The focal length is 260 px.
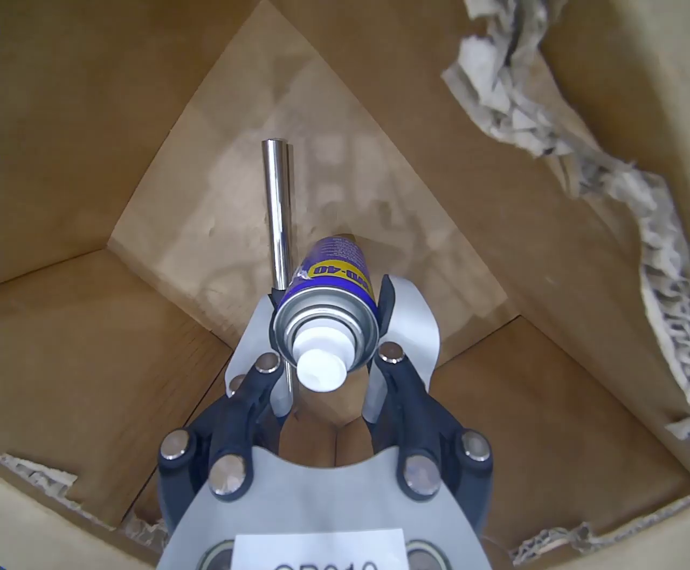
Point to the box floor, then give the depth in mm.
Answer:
[178,255], 213 mm

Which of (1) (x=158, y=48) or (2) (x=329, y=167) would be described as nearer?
(1) (x=158, y=48)

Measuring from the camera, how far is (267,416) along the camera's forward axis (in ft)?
0.26

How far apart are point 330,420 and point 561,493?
0.20 metres

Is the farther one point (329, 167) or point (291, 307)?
point (329, 167)

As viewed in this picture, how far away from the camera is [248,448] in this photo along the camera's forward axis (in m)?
0.06

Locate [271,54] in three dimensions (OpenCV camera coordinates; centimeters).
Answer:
(-4.2, -14.3, 15.5)

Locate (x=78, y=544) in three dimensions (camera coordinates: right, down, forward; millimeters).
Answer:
(-125, 126, 107)

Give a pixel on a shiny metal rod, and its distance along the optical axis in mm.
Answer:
(280, 209), 182 mm

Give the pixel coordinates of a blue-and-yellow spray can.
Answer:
[335,269]

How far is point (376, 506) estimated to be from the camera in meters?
0.05

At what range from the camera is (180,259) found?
21.5 centimetres

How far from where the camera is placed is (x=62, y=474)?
112mm

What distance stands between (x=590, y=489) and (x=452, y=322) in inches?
5.20

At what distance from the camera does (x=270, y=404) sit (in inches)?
3.24

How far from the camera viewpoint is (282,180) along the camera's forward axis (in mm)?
174

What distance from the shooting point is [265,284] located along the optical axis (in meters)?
0.22

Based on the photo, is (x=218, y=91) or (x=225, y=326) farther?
(x=225, y=326)

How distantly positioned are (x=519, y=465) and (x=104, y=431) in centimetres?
24.4

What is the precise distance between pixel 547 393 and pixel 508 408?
0.03m
